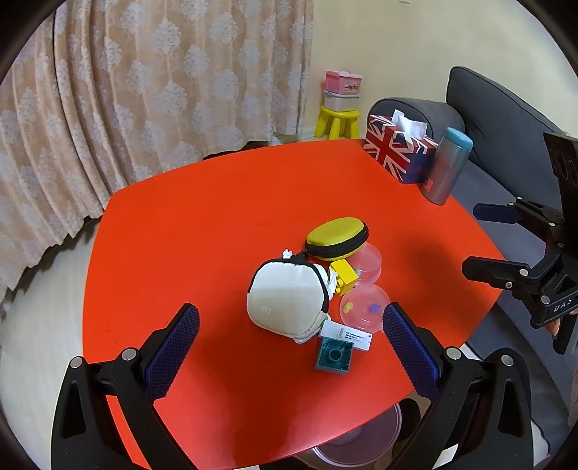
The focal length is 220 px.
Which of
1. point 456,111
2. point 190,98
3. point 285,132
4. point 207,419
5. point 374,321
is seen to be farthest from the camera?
point 285,132

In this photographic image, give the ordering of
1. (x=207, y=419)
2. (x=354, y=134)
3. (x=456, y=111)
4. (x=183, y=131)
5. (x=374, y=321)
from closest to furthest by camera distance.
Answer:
1. (x=207, y=419)
2. (x=374, y=321)
3. (x=456, y=111)
4. (x=183, y=131)
5. (x=354, y=134)

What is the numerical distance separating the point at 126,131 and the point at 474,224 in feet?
4.094

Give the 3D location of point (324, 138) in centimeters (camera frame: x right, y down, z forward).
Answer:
(24.4, -80.2, 152.3)

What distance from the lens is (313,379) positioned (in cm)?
19.5

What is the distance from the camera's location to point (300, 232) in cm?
32.1

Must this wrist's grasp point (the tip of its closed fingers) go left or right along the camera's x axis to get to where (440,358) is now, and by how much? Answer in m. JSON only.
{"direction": "right", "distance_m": 0.057}

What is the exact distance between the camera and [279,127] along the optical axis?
1289mm

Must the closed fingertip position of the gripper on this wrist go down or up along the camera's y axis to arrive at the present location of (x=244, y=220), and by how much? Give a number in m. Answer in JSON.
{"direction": "up", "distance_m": 0.072}

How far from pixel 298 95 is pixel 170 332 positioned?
1.418 metres

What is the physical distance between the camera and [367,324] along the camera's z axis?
23.1cm

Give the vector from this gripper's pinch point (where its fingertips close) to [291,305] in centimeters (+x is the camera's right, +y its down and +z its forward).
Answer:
(0.0, 2.5, 8.5)

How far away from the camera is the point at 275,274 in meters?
0.235

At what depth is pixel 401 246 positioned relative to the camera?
31.4 centimetres

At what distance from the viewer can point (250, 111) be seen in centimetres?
107.4

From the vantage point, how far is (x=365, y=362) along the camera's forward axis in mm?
206

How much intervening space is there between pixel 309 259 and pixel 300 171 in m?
0.221

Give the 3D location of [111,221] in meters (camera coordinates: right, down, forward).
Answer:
(-0.344, -0.044, 0.318)

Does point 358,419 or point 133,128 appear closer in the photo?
point 358,419

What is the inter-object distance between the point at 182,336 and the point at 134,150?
3.513 feet

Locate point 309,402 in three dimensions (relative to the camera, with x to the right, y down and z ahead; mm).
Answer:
(17, 155, 178)

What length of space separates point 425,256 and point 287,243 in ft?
0.714

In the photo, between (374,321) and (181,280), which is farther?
(181,280)

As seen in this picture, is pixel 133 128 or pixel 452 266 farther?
pixel 133 128

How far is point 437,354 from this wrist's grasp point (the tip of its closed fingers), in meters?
0.087

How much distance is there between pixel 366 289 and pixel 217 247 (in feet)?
0.671

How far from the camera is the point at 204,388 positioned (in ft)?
0.590
